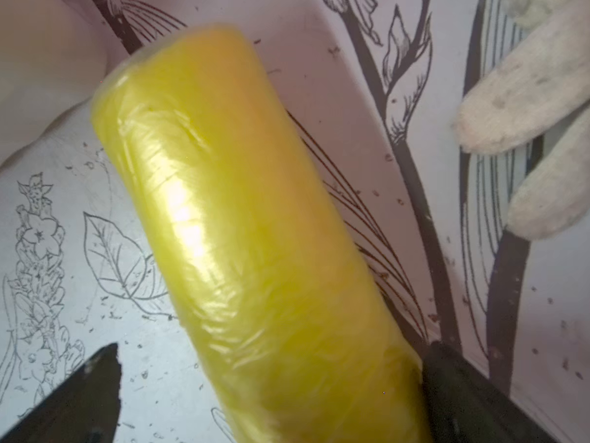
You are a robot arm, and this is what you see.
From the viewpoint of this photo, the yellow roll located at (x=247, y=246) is 3.4 inches away.
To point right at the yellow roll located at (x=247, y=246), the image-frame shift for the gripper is up.
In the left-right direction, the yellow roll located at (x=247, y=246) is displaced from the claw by 0.3 inches to the left.
